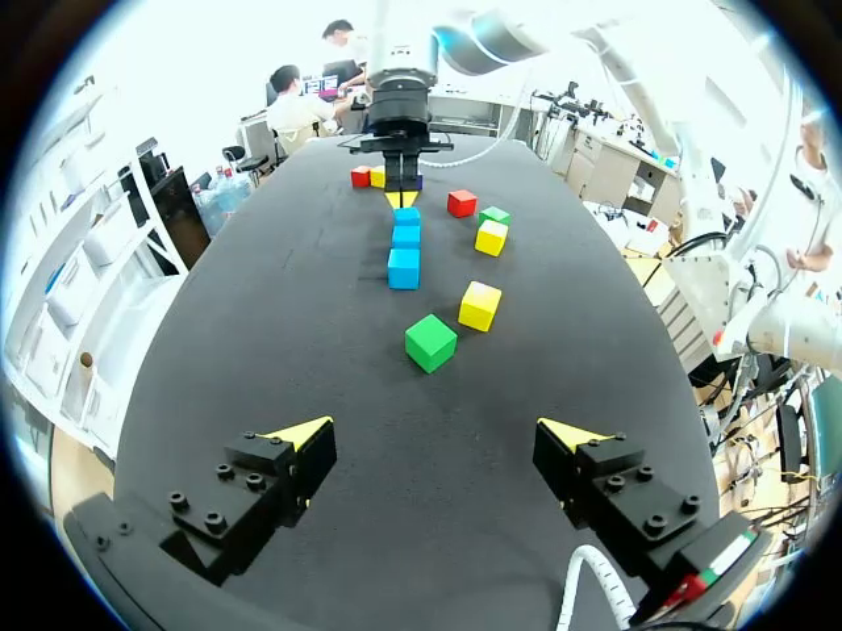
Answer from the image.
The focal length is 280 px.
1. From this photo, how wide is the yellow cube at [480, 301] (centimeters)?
3.1 cm.
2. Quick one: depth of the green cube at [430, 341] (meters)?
0.217 m.
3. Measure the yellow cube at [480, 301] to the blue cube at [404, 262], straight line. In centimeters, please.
8.7 cm.
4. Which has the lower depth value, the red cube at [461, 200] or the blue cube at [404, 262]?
The blue cube.
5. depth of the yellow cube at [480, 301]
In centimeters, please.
24.6 cm.
